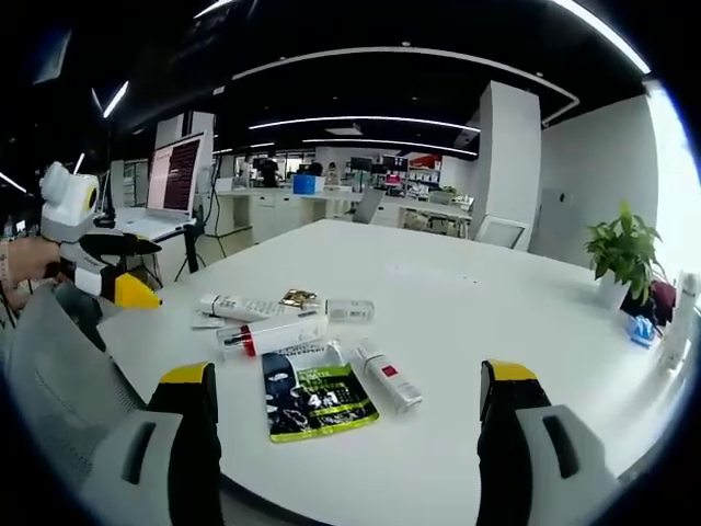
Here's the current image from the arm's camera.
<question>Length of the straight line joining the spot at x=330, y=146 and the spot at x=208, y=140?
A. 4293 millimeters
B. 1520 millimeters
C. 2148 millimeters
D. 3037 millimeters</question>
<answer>D</answer>
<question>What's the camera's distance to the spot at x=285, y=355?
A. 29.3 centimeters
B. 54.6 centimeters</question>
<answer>A</answer>
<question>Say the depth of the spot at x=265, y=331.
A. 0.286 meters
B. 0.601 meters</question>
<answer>A</answer>
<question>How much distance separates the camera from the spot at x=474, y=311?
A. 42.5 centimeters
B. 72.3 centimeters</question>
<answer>A</answer>
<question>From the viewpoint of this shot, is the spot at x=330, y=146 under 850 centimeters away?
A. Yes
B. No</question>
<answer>A</answer>
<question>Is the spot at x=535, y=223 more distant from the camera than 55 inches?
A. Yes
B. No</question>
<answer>A</answer>
